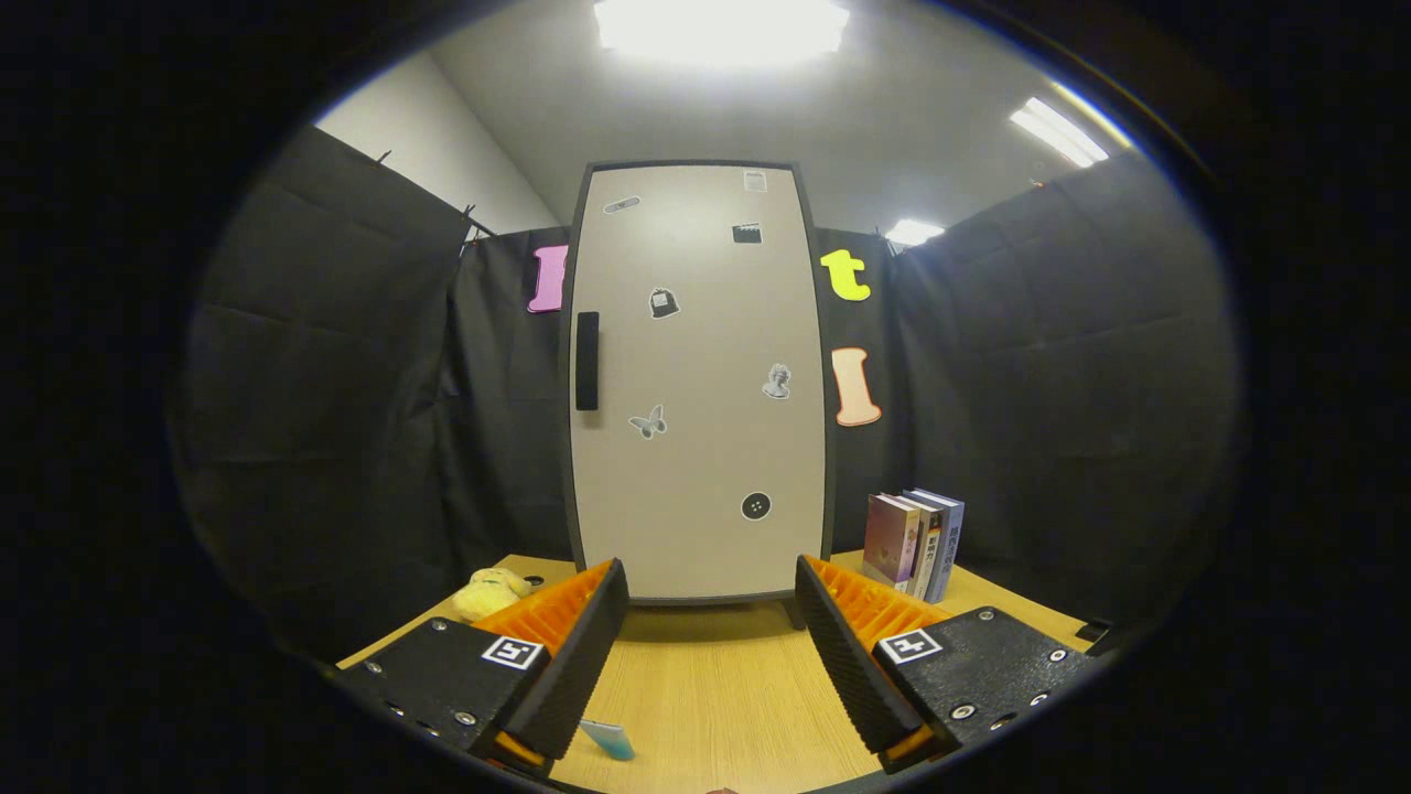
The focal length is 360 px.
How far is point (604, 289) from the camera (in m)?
0.461
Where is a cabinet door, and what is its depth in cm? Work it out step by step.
Position in the image: (697, 381)
Endpoints: (569, 385), (823, 379)
Apparent size = √((823 − 569)² + (385 − 379)²) = 254 px
Physical size ≈ 34.2 cm
Depth = focal length × physical size ÷ apparent size = 360 × 34.2 ÷ 254 = 48.5 cm
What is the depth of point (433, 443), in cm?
91.8
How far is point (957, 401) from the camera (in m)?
1.015
